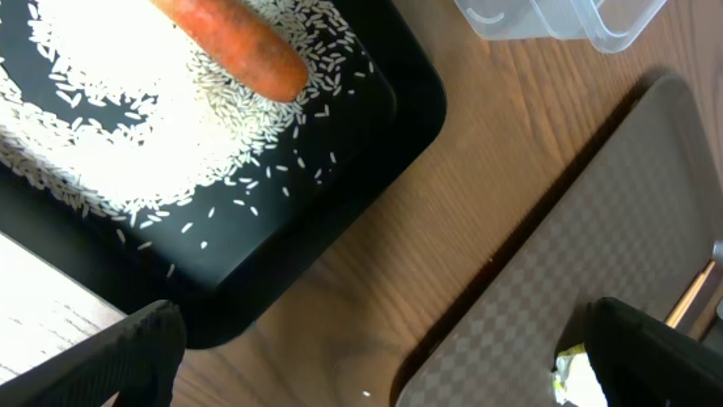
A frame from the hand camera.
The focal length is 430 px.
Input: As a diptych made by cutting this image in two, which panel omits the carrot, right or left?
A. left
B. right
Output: B
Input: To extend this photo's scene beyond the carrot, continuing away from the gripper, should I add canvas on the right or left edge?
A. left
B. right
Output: A
